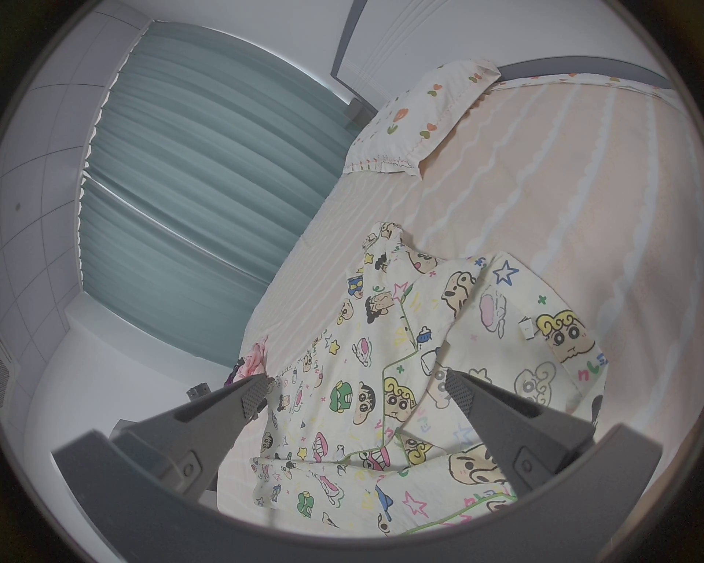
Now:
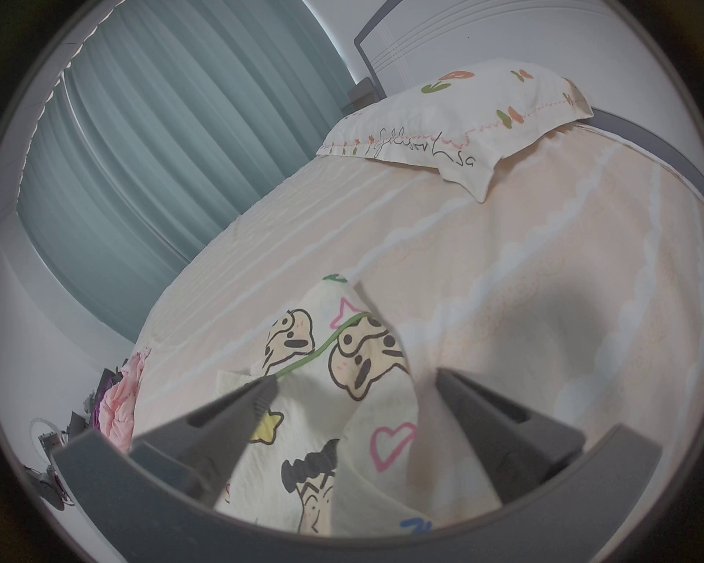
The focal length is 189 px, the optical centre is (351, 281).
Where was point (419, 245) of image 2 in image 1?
[401, 206]
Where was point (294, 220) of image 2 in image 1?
[349, 218]
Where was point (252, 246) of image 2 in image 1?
[329, 241]
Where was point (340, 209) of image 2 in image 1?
[371, 204]
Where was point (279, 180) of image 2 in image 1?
[320, 201]
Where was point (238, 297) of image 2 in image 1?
[335, 260]
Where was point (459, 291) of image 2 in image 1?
[411, 213]
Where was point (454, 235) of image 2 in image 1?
[411, 198]
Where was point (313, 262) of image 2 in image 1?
[367, 229]
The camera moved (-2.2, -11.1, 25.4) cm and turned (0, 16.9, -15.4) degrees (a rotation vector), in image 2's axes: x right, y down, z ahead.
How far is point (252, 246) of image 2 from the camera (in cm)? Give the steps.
In image 1: (329, 241)
Lens distortion: too large to triangulate
Depth by eye ~ 35.6 cm
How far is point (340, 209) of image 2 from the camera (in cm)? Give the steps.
In image 1: (371, 204)
Lens distortion: small
With the camera's turn undone = (371, 204) rotated by (0, -16.9, 15.4) degrees = (335, 205)
Shift in x = 335 - 340 = -5 px, too small to triangulate
Depth by eye ~ 24.9 cm
